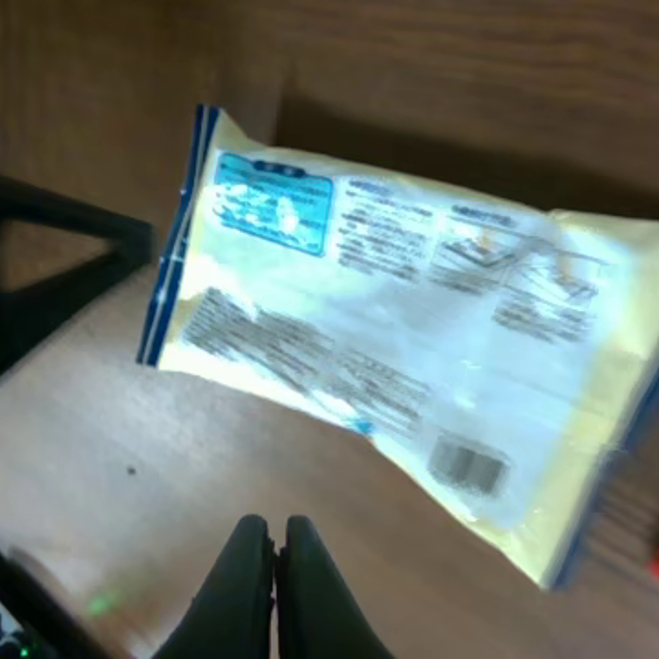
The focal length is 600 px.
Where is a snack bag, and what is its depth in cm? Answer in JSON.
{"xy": [462, 321], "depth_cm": 21.5}
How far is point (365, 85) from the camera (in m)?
0.262
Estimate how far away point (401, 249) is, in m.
0.226
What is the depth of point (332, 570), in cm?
7.4
